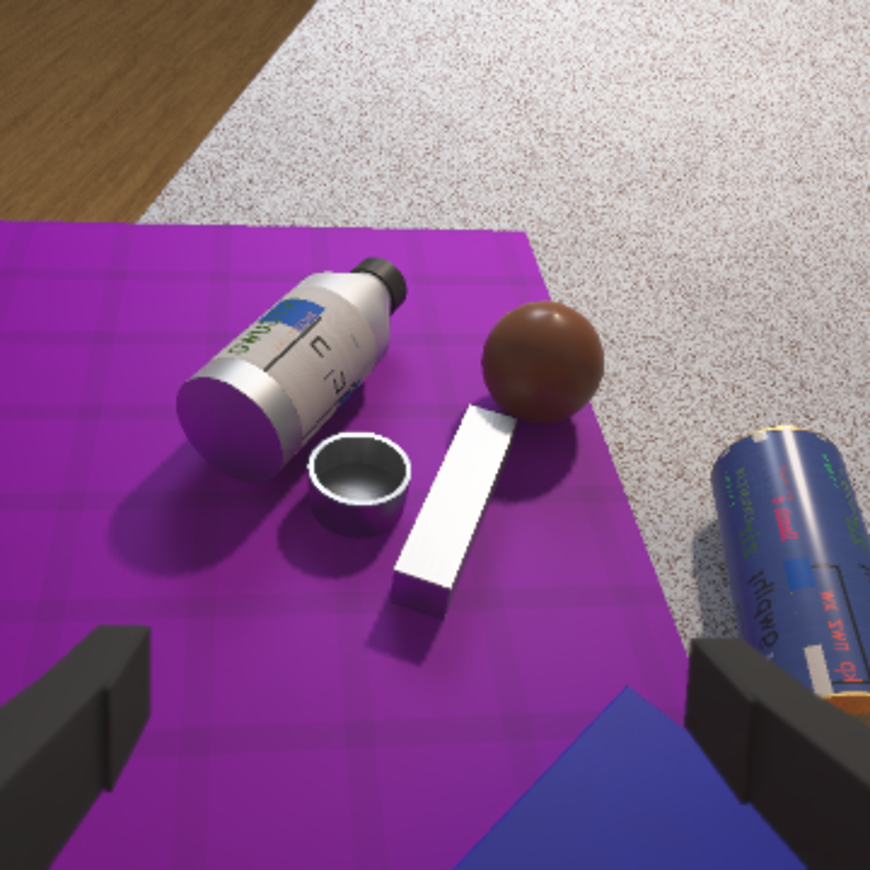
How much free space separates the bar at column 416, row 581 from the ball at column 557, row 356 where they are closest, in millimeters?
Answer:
7
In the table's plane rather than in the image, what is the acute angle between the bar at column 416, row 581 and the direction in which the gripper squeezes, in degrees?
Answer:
70
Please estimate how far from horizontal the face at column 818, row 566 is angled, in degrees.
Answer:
16
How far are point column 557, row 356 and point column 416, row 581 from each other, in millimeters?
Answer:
124
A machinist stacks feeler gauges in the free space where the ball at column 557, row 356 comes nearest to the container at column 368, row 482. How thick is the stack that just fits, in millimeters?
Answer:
59
